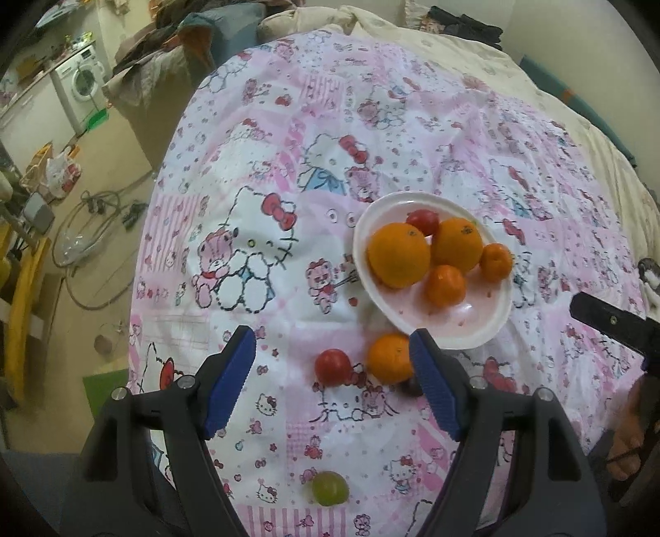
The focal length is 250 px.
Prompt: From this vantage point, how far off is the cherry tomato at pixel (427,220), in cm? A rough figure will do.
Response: About 26 centimeters.

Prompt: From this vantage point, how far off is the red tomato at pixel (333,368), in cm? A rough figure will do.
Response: About 19 centimeters.

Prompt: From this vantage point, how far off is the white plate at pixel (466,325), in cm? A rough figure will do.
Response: About 24 centimeters.

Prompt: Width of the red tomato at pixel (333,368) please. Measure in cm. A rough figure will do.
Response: Roughly 3 centimeters.

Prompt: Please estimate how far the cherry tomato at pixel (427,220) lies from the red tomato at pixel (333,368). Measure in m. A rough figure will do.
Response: About 0.18 meters, straight-line.

